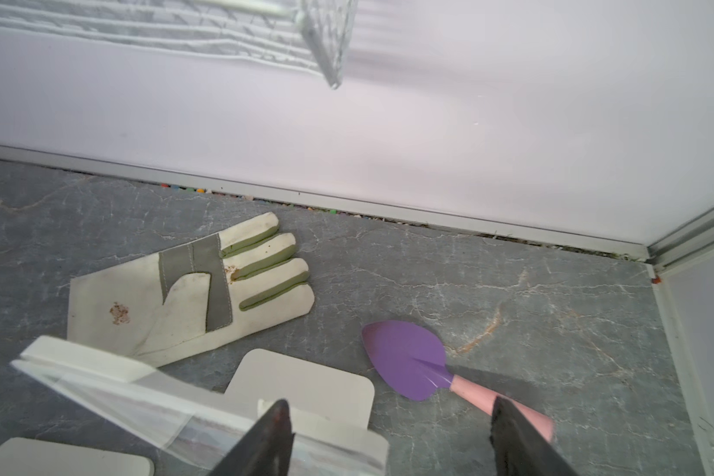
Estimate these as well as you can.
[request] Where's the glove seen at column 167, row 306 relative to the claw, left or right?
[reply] left
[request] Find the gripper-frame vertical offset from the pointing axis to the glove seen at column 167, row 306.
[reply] 111 mm down
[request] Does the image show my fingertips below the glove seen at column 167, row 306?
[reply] yes
